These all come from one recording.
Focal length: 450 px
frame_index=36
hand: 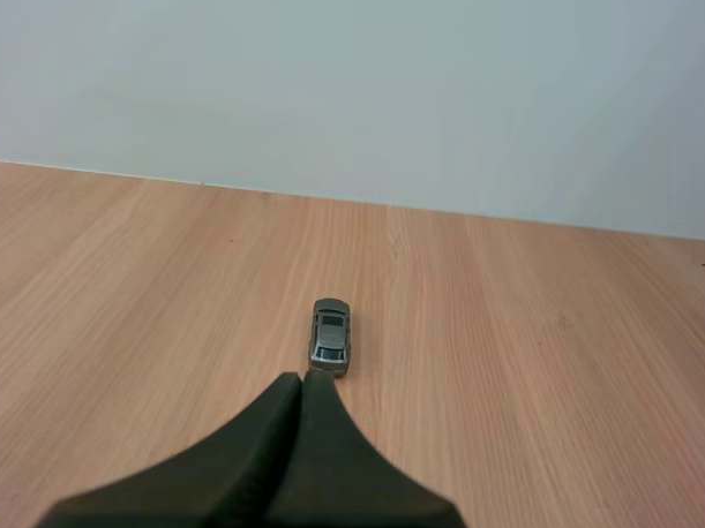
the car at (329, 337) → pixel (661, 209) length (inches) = 15.9
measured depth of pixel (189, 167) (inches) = 18.8
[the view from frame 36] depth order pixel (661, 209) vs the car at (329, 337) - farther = pixel (661, 209)
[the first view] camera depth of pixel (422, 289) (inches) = 14.5
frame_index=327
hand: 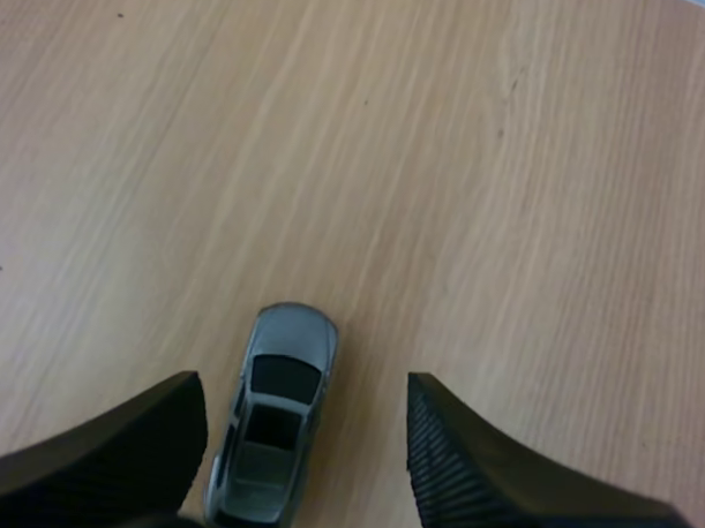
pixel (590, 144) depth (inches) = 6.9
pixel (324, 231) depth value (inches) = 6.1
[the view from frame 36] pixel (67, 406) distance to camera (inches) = 9.8
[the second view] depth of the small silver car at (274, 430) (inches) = 4.8
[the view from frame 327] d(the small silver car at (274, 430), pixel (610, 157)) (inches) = 6.3
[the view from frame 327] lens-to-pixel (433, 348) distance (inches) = 6.0
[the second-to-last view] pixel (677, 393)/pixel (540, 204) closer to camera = pixel (677, 393)
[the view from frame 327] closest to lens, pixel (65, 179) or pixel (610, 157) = pixel (65, 179)
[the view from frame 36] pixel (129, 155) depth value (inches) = 18.6
